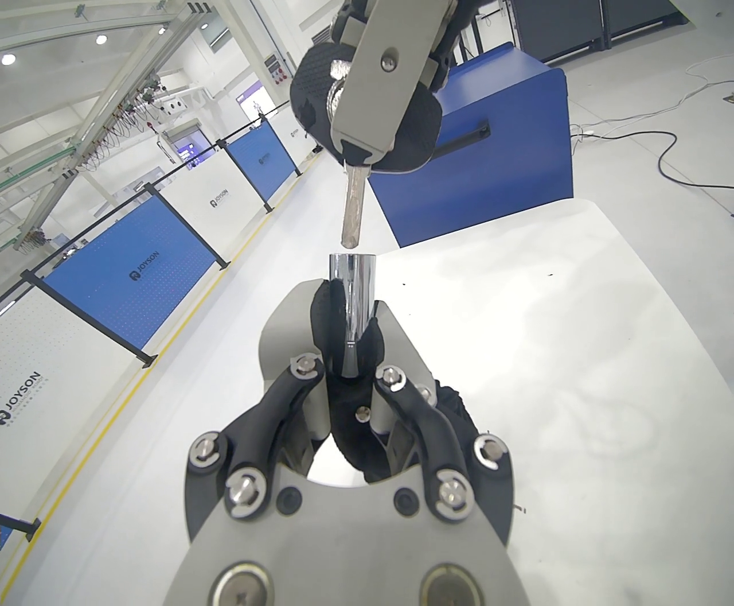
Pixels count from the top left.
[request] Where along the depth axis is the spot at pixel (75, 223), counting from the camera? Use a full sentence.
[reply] The camera sees the spot at pixel (75, 223) at a depth of 427.2 centimetres.
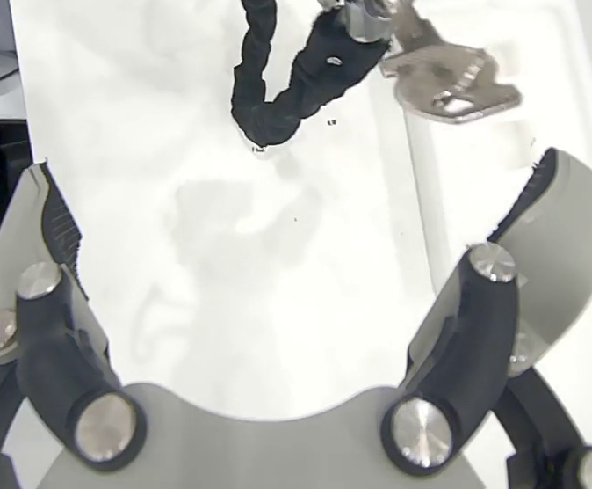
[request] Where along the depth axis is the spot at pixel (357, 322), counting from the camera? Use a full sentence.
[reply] The camera sees the spot at pixel (357, 322) at a depth of 44.7 centimetres.
